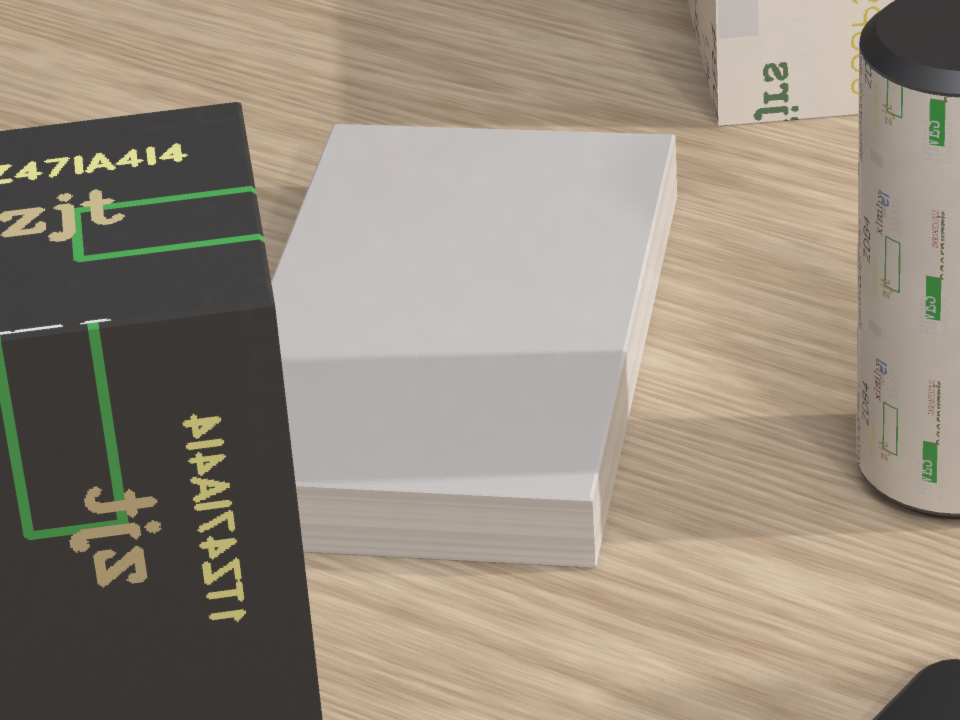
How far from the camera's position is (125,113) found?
3.456 feet

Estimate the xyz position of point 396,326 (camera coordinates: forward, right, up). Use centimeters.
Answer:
(89.8, -2.3, 0.9)

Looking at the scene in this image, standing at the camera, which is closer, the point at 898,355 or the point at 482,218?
the point at 898,355

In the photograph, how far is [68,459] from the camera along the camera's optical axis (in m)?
0.549

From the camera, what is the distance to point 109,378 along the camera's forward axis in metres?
0.541

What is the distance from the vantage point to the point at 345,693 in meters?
0.805

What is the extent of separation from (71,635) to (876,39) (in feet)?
1.000

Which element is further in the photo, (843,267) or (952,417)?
(843,267)

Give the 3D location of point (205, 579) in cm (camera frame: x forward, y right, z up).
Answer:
(56.7, -4.8, -3.8)

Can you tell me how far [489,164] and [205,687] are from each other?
16.06 inches

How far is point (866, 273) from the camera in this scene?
822 millimetres

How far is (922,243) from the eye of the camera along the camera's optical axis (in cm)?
80.0

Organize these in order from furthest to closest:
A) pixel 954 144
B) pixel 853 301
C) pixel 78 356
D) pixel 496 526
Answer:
pixel 853 301
pixel 496 526
pixel 954 144
pixel 78 356

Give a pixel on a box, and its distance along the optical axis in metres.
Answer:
[468,336], 0.892 metres

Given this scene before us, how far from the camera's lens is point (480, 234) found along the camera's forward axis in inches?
36.83

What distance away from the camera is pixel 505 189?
3.134 feet

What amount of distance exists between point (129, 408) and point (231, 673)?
0.061m

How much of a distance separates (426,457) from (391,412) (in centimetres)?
2.3
